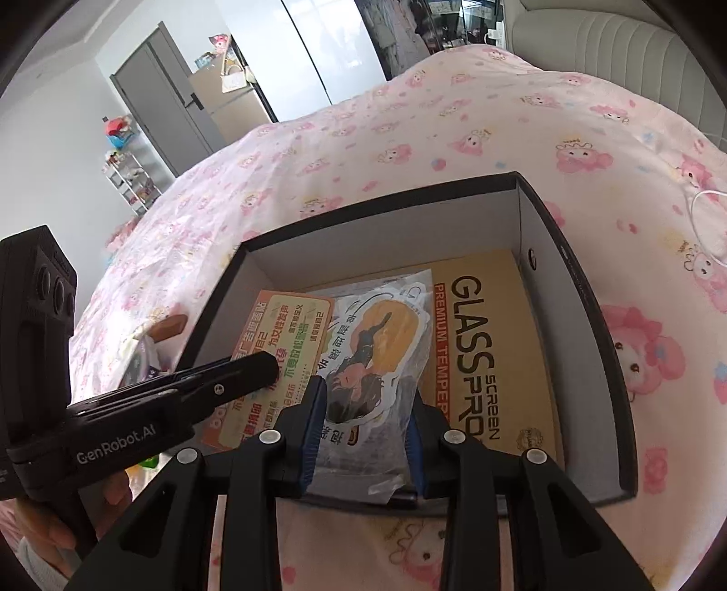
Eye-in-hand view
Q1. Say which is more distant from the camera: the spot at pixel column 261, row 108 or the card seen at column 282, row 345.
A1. spot at pixel column 261, row 108

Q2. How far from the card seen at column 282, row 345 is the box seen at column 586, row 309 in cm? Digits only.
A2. 17.4

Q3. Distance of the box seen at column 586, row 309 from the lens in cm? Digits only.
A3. 11.4

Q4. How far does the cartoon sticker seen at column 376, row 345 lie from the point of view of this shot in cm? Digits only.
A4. 13.7

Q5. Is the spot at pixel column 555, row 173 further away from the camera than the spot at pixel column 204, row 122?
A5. no

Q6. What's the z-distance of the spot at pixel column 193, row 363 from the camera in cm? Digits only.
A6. 21.9

